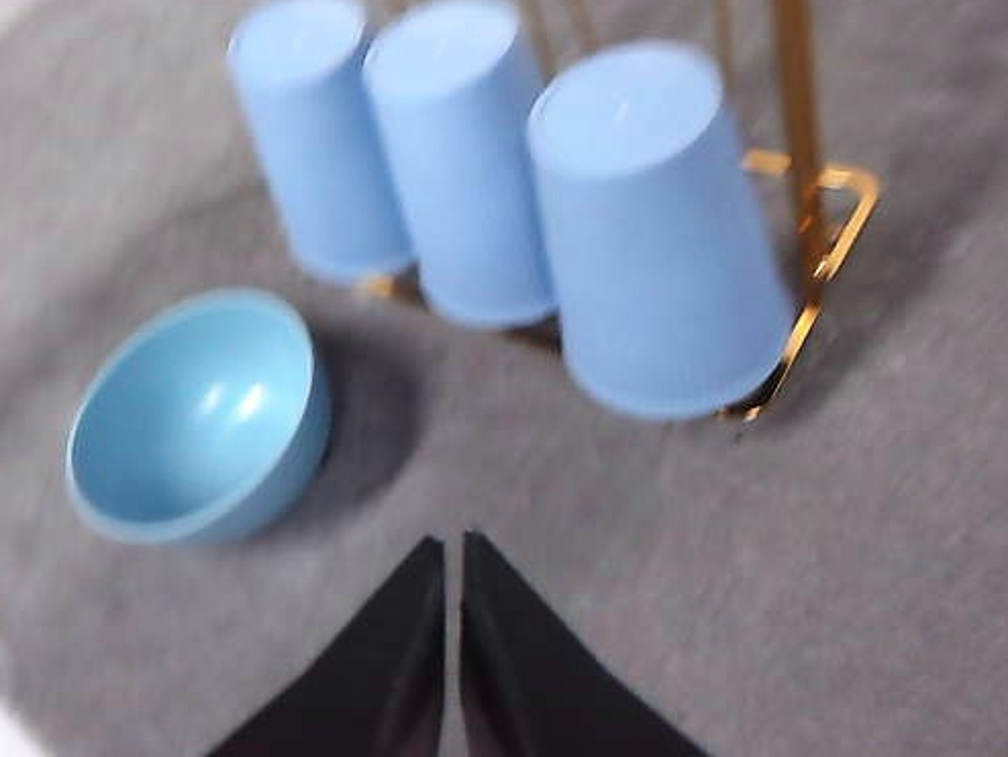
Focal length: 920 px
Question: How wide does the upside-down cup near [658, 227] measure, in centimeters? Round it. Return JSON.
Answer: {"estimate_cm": 7}

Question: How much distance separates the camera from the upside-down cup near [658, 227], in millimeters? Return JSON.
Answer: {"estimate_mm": 265}

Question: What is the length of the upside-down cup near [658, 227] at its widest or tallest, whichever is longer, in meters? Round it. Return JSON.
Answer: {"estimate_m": 0.13}

